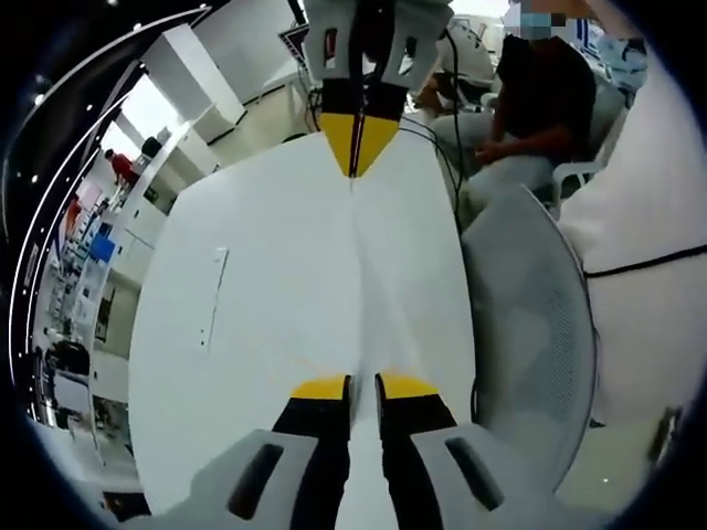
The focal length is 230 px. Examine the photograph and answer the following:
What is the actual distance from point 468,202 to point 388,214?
1.344 ft

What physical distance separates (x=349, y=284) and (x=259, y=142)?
9.186ft

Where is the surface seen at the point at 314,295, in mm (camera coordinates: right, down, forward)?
(-86, 58, 440)

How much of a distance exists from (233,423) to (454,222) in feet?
2.031

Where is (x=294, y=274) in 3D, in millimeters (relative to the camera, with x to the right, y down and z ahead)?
(-135, 19, 474)

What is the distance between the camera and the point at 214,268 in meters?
0.559

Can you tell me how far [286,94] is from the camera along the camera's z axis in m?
3.102

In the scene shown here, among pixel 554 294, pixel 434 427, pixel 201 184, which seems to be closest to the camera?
pixel 434 427

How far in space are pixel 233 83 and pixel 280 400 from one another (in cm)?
512.4

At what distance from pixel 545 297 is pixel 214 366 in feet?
2.091

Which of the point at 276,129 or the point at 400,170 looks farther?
the point at 276,129

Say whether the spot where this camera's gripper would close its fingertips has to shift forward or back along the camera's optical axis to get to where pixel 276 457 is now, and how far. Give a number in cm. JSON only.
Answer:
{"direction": "back", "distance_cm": 7.6}

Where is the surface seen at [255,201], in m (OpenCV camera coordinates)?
(-0.307, -0.188, 0.628)

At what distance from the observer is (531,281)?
0.252 metres

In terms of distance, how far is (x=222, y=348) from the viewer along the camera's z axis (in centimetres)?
44.5

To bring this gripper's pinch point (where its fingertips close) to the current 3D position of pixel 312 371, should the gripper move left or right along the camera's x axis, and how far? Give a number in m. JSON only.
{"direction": "left", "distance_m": 0.081}

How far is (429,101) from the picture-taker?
4.901 feet

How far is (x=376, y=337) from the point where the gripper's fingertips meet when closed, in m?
0.260

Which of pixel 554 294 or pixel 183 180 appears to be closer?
pixel 554 294

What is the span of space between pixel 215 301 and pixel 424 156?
63.7 cm

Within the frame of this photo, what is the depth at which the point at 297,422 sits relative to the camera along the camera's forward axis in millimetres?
65

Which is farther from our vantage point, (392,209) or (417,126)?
(417,126)

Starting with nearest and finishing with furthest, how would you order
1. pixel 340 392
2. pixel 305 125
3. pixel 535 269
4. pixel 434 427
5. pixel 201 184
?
1. pixel 434 427
2. pixel 340 392
3. pixel 535 269
4. pixel 201 184
5. pixel 305 125

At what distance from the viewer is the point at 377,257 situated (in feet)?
1.433

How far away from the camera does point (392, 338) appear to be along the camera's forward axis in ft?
1.198

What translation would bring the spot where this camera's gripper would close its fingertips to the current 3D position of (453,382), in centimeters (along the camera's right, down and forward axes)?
(14.6, 13.0, 18.2)

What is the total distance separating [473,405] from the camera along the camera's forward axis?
282 millimetres
